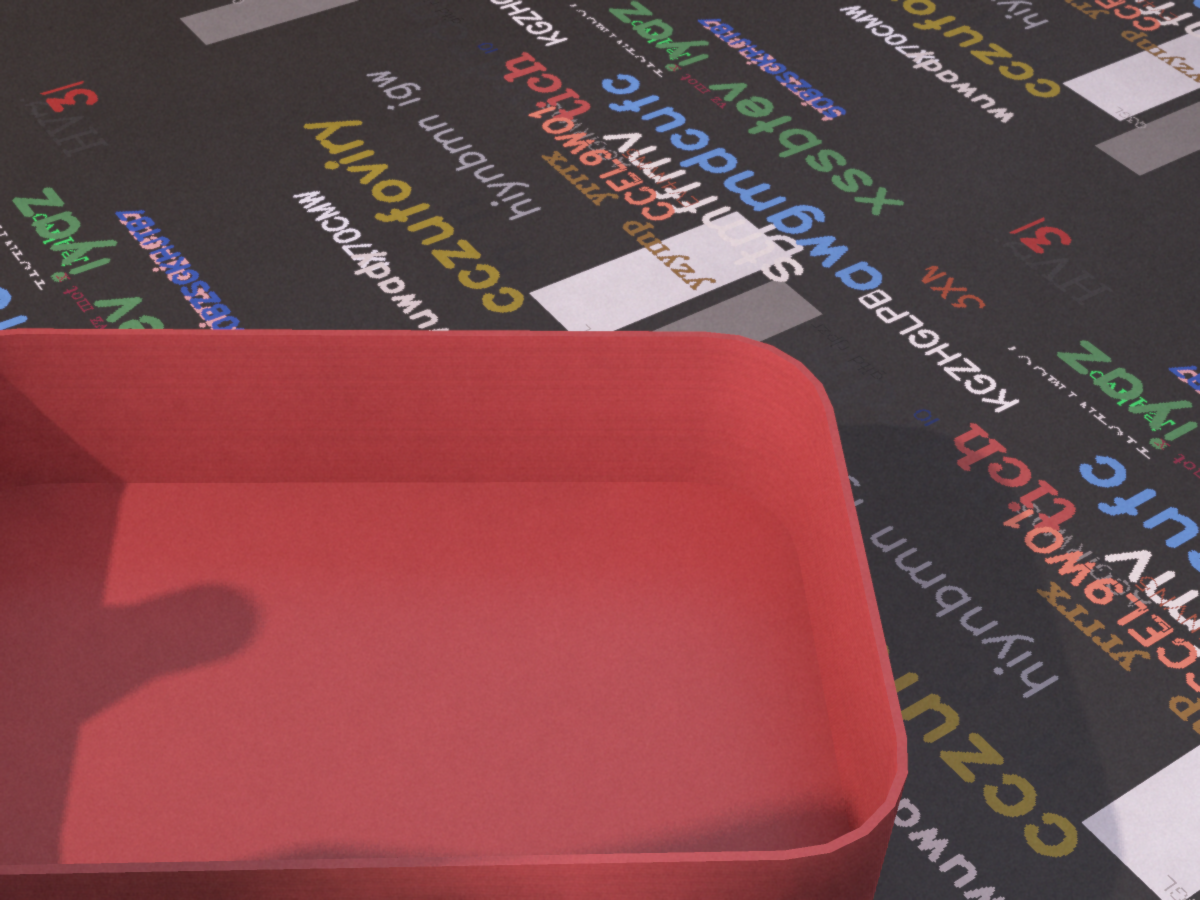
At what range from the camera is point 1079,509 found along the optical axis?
25.98 inches

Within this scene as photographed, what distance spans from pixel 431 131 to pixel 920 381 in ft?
0.811

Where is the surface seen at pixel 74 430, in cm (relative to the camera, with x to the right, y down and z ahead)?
(-17.5, -0.7, 62.1)

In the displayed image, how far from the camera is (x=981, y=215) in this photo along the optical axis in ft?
2.581

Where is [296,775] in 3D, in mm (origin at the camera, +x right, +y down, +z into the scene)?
(-90, 97, 554)

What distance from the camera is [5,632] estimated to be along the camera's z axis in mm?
588

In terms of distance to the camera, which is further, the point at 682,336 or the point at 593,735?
the point at 682,336

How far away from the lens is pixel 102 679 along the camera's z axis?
0.577 meters

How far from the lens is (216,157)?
2.581ft

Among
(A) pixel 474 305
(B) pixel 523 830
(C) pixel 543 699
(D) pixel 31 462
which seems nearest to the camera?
(B) pixel 523 830

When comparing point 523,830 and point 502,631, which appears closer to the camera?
point 523,830

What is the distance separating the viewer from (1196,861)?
55.3 cm

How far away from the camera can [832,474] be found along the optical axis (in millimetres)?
575

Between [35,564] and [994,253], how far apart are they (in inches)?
15.71

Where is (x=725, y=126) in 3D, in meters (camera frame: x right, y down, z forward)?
(0.056, -0.143, 0.825)

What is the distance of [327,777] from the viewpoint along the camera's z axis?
0.554 metres

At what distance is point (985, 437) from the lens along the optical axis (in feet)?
2.247

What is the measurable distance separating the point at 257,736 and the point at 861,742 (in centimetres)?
18.1

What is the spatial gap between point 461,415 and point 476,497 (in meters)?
0.033

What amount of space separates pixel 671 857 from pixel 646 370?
0.202 meters

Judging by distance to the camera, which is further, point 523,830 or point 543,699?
point 543,699

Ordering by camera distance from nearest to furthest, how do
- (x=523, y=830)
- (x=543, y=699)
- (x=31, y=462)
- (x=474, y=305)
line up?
(x=523, y=830) → (x=543, y=699) → (x=31, y=462) → (x=474, y=305)

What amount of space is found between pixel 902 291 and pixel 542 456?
0.187 m
